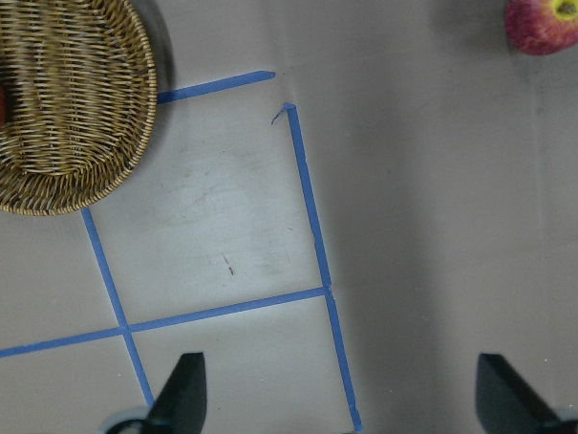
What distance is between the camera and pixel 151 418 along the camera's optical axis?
0.112m

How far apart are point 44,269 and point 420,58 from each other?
0.451 meters

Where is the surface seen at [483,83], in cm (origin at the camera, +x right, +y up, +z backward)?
(19.2, 13.1, -43.2)

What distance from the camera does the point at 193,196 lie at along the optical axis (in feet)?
1.520

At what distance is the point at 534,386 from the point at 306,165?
37.2 centimetres

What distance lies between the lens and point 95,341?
504 millimetres

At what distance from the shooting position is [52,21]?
0.419 m

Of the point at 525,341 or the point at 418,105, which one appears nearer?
the point at 418,105

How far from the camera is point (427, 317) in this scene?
1.610 feet

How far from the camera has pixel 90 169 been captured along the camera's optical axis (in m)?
0.452

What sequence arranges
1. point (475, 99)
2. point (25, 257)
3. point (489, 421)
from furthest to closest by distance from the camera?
1. point (25, 257)
2. point (475, 99)
3. point (489, 421)

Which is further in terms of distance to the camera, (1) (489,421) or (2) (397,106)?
(2) (397,106)

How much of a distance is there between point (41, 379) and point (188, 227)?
258 mm

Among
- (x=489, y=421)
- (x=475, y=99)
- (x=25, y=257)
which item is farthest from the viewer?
(x=25, y=257)

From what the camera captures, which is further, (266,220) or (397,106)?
(266,220)

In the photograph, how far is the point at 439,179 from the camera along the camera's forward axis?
45.4 centimetres

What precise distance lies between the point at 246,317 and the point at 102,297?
160 millimetres

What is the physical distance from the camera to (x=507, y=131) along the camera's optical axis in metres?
0.442

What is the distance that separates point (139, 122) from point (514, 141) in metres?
0.374

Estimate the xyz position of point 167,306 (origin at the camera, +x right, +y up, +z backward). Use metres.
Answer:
(-0.135, -0.099, -0.494)

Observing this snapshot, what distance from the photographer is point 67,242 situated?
477mm

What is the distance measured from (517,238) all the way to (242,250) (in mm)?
295

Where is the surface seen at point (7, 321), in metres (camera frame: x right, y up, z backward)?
(-0.317, -0.118, -0.500)
